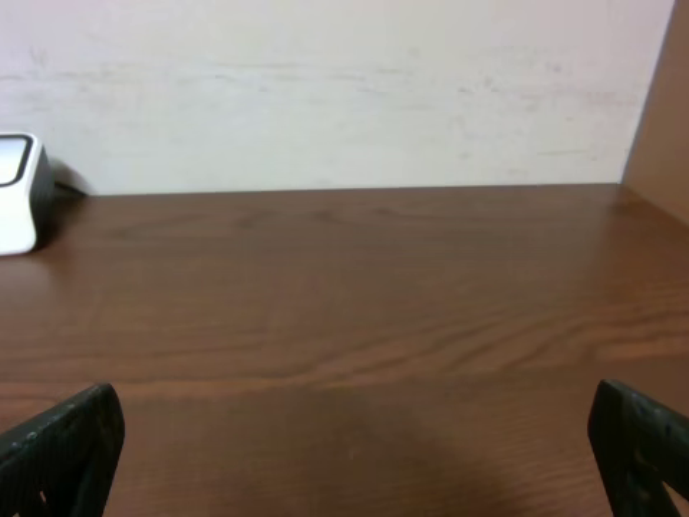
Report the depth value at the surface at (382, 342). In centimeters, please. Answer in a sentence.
The surface at (382, 342) has a depth from the camera of 36.7 cm.
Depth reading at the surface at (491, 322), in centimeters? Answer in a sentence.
The depth of the surface at (491, 322) is 39.5 cm.
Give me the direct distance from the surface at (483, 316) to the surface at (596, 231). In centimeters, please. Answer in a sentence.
As the crow flies, the surface at (483, 316) to the surface at (596, 231) is 24.9 cm.
